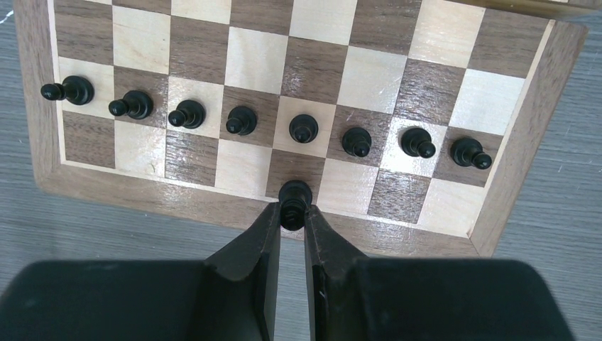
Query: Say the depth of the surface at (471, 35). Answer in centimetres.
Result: ~15.0 centimetres
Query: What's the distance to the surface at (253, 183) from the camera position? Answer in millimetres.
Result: ~180 millimetres
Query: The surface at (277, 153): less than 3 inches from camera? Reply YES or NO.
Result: NO
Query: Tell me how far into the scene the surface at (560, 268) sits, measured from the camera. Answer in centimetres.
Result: ~21.3 centimetres
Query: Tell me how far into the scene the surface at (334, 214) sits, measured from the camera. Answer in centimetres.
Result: ~18.3 centimetres
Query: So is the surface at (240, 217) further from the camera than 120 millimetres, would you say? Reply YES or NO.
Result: YES
